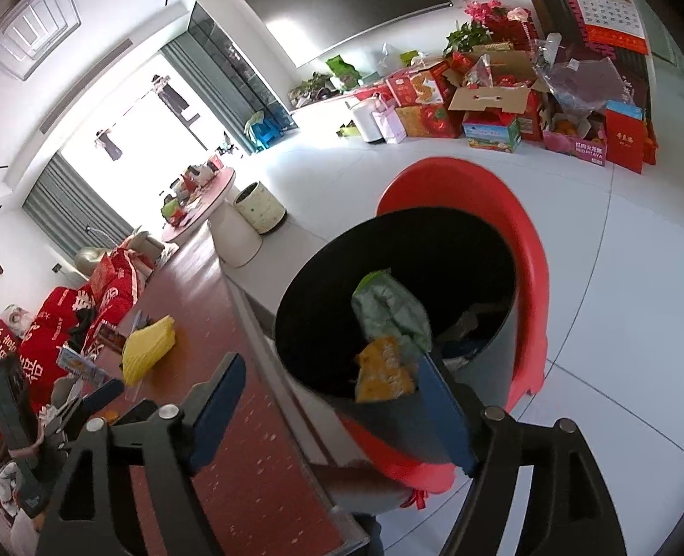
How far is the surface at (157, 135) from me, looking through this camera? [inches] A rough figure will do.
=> 133 inches
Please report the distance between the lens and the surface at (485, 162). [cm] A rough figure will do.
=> 106 centimetres
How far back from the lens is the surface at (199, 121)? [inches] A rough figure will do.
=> 151 inches
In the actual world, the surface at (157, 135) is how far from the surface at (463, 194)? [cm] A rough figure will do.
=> 491 centimetres
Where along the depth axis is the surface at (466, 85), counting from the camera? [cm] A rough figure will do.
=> 102 centimetres
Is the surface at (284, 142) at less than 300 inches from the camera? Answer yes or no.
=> yes
